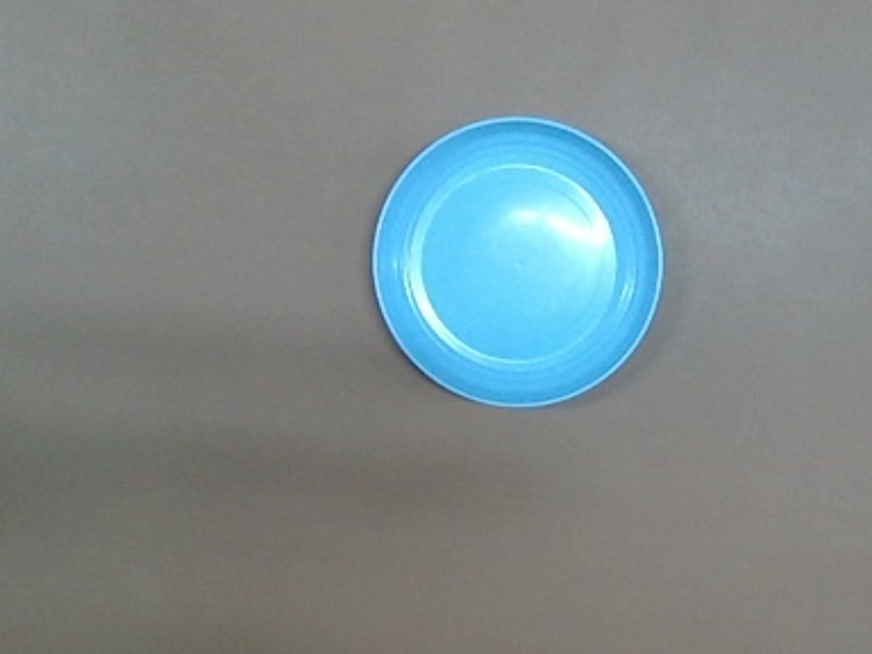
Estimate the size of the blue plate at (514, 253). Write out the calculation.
Physical size: about 19.7 cm
Edges: (373, 262), (661, 262)
Apparent size = 661 - 373 = 288 px
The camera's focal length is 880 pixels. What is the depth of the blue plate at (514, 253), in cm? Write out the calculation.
Distance = focal length * physical size / apparent size = 880 * 19.7 / 288 = 60.2 cm
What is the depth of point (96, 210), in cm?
60.9
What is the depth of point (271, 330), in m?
0.623
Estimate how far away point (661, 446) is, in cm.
64.3
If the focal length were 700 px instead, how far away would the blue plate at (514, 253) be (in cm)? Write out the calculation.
Distance = focal length * physical size / apparent size = 700 * 19.7 / 288 = 47.9 cm
